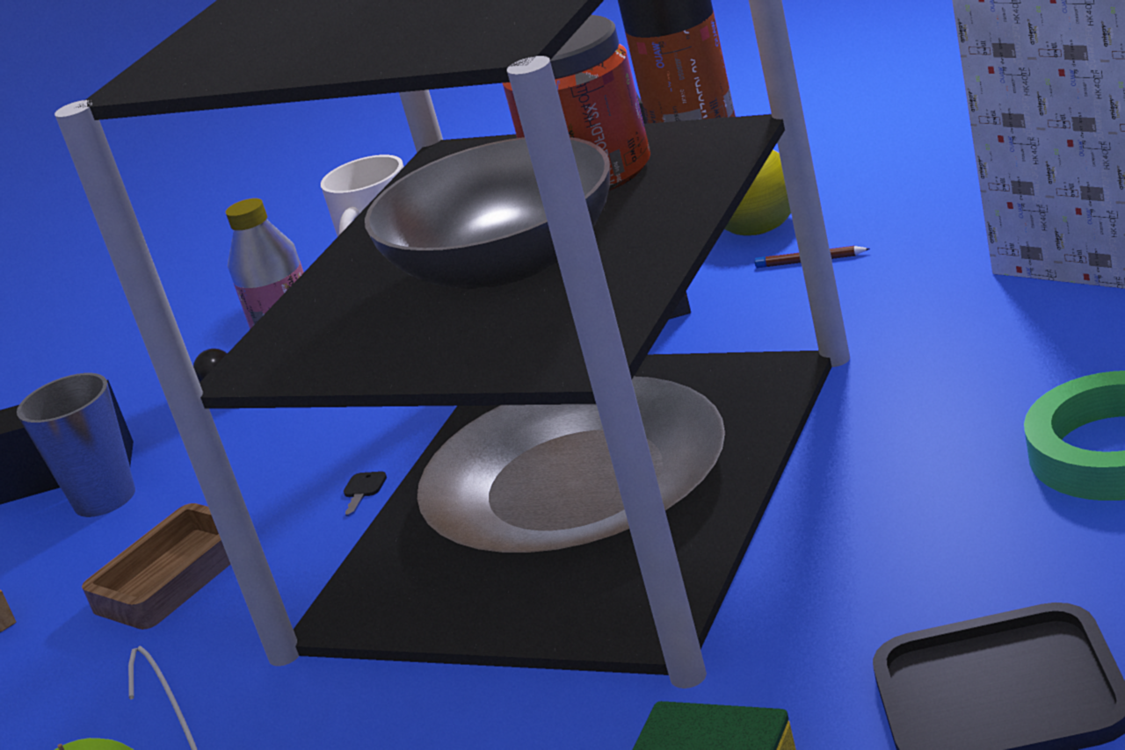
Work out how far the bowl located at (477, 212) is from the camera's viewpoint. (Unit: meters) Return JSON.
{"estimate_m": 1.21}
Say whether the key located at (363, 488) sits closer to the lens than the tray located at (1003, 683) does. Return JSON.
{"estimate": false}
camera distance: the surface at (494, 541) less than the surface at (496, 407)? Return JSON.
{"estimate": true}
Is the surface at (707, 722) nearer the camera than the plate located at (561, 470) is? Return JSON.
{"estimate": true}
Of the surface at (497, 682) and the surface at (313, 259), which sits deeper in the scene? Return JSON.
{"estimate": "surface at (313, 259)"}
Where along the depth axis is the surface at (108, 609), counting from the camera (meters)? Return JSON.
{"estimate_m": 1.28}
From where this photo was taken, how far away is the surface at (175, 569) (meters)? Return JSON.
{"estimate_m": 1.28}
